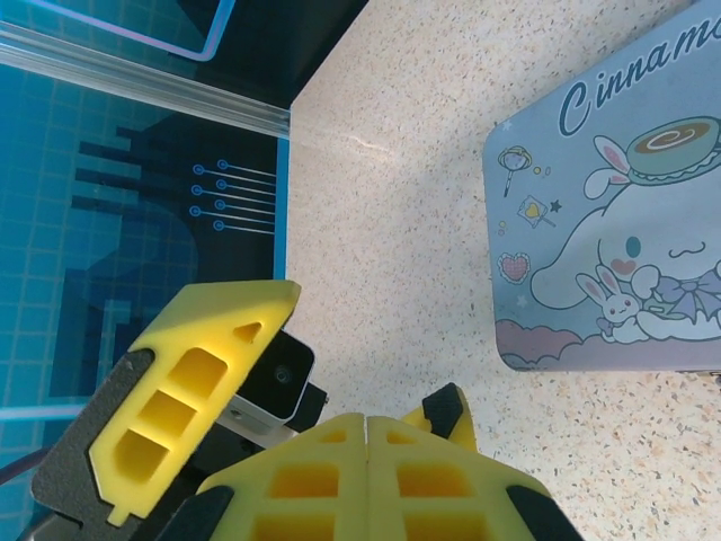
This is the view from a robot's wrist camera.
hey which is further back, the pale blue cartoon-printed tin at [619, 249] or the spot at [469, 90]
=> the spot at [469, 90]
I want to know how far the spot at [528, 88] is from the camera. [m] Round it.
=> 0.31 metres
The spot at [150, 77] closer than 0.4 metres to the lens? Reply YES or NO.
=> NO
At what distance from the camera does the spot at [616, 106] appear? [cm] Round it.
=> 18 centimetres
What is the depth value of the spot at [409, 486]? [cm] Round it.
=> 7 centimetres
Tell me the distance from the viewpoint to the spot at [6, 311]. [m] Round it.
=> 0.57 metres
